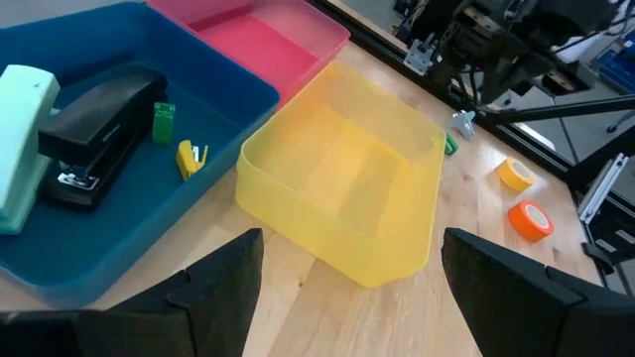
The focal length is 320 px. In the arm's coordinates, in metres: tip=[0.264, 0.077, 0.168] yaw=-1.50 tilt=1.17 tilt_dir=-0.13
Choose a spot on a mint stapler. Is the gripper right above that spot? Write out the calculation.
Mint stapler: at (21, 139)
Going straight down, the gripper lands: below the picture
Gap right in the picture ≈ -0.173 m
Gap up in the picture ≈ 0.104 m
Picture right, in the arm's axes = (cos(yaw), sin(yaw)) = (cos(-1.50), sin(-1.50)) = (0.071, -0.997)
Picture up, in the arm's axes = (-sin(yaw), cos(yaw)) = (0.997, 0.071)
Move = gap right × picture right + gap up × picture up = -0.173 × (0.071, -0.997) + 0.104 × (0.997, 0.071) = (0.091, 0.180) m
Target = tip + move = (0.264, 0.077) + (0.091, 0.180) = (0.355, 0.257) m
Length of the move = √(0.091² + 0.180²) = 0.202 m
Lined up (within 0.02 m)? 0.202 ≥ 0.02, so no
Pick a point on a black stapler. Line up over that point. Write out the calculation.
Black stapler: at (94, 129)
Going straight down, the gripper lands: below the picture
Gap right in the picture ≈ -0.135 m
Gap up in the picture ≈ 0.116 m
Picture right, in the arm's axes = (cos(yaw), sin(yaw)) = (cos(-1.50), sin(-1.50)) = (0.071, -0.997)
Picture up, in the arm's axes = (-sin(yaw), cos(yaw)) = (0.997, 0.071)
Move = gap right × picture right + gap up × picture up = -0.135 × (0.071, -0.997) + 0.116 × (0.997, 0.071) = (0.106, 0.143) m
Target = tip + move = (0.264, 0.077) + (0.106, 0.143) = (0.370, 0.220) m
Length of the move = √(0.106² + 0.143²) = 0.178 m
Already lined up (within 0.02 m)? 0.178 ≥ 0.02, so no
